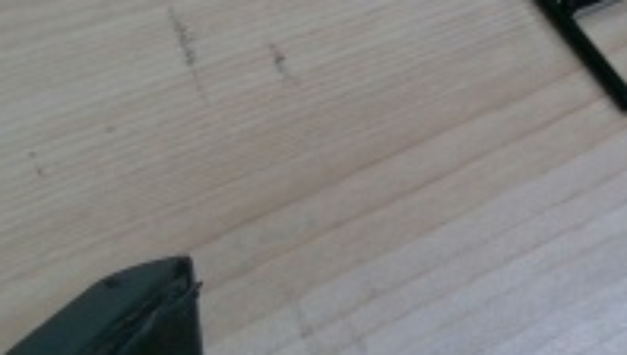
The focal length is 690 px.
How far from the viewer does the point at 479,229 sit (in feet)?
0.499

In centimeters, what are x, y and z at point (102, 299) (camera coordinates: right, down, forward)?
(-2.2, 1.3, 7.8)

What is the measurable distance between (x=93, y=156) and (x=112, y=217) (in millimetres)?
19

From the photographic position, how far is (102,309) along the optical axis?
7.6cm

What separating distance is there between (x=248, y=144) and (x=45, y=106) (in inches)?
2.17

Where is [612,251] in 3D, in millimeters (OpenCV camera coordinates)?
(66, 16, 143)

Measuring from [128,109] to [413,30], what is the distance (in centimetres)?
7.6

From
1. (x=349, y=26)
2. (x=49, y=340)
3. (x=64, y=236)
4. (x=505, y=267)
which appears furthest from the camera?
(x=349, y=26)

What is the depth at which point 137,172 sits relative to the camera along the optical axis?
17.6 cm

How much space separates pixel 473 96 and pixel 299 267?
0.202 ft

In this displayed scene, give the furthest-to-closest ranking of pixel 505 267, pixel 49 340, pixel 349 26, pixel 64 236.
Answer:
pixel 349 26 > pixel 64 236 > pixel 505 267 > pixel 49 340

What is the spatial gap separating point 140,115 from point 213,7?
0.039 m

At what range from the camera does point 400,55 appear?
0.183 meters

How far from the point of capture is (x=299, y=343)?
0.477ft

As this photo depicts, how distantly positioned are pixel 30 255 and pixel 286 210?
0.059 m

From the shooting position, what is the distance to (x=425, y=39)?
0.605ft

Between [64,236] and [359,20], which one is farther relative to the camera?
[359,20]

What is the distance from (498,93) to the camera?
0.561 ft

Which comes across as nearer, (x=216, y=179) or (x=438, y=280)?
(x=438, y=280)

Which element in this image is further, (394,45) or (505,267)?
(394,45)

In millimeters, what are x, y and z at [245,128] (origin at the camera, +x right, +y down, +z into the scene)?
(-16, -12, 178)

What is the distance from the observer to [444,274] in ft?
0.485

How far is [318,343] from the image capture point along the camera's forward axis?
0.475 feet
